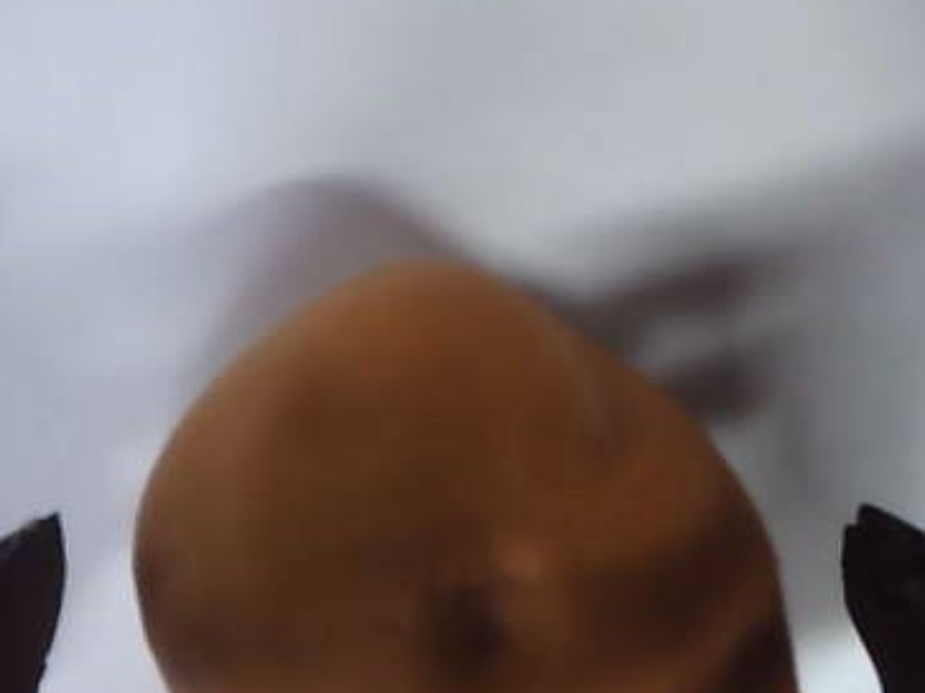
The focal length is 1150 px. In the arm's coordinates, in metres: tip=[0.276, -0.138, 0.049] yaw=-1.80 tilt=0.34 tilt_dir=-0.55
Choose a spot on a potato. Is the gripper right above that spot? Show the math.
Potato: at (480, 597)
Spot straight below the gripper: (459, 551)
Gap right in the image ~ -0.002 m
Gap up in the image ~ 0.005 m, ignoring height (the point only appears below the landing spot because of the viewpoint)
Image right, in the arm's axes = (cos(yaw), sin(yaw)) = (cos(-1.80), sin(-1.80)) = (-0.227, -0.974)
Image up, in the arm's axes = (-sin(yaw), cos(yaw)) = (0.974, -0.227)
Move = gap right * image right + gap up * image up = -0.002 * (-0.227, -0.974) + 0.005 * (0.974, -0.227) = (0.005, 0.001) m
Target = tip + move = (0.276, -0.138) + (0.005, 0.001) = (0.281, -0.137) m
Distance to move = sqrt(0.005**2 + 0.001**2) = 0.005 m
Lined up (within 0.02 m)? 0.005 < 0.02, so yes
